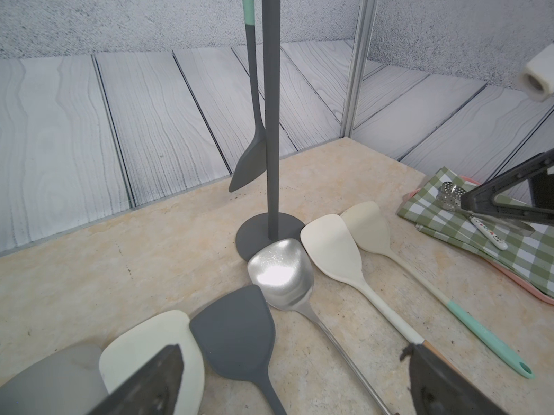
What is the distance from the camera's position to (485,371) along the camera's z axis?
0.265 metres

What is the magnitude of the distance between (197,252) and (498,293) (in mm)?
491

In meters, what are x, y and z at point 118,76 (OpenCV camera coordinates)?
(-0.268, -0.208, 0.420)

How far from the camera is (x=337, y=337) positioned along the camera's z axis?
0.969 feet

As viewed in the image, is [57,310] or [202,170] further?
[202,170]

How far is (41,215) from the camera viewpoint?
1.379 ft

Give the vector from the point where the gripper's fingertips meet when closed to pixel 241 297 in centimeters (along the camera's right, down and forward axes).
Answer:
(-4.8, 5.3, 20.1)

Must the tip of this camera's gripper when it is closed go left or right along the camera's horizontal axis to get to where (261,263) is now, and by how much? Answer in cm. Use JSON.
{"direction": "left", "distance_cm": 2.6}

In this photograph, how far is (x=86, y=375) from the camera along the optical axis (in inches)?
9.37

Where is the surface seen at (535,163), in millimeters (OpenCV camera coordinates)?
(178, -29, 154)

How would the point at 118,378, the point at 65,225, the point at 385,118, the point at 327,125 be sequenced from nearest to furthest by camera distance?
the point at 118,378
the point at 65,225
the point at 385,118
the point at 327,125

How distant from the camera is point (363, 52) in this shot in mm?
676

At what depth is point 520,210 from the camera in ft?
0.527

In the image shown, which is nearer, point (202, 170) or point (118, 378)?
point (118, 378)

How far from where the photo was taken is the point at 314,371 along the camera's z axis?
0.265 m

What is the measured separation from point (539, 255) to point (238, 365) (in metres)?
0.548

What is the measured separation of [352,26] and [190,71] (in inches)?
18.62

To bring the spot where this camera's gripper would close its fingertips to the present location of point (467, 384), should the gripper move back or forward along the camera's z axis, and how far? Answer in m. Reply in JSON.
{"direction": "back", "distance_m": 0.027}

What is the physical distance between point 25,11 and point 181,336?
17.43 inches

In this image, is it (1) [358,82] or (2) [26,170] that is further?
(1) [358,82]

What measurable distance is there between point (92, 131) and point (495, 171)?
837mm

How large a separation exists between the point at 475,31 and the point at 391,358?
628mm

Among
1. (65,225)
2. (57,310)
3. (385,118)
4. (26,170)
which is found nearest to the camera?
(57,310)

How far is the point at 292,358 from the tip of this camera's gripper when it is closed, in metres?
0.219

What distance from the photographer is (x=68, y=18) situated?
0.361m

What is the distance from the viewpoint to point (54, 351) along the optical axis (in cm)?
28.3

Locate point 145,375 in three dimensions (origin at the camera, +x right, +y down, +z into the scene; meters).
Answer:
(-0.042, 0.050, 0.073)
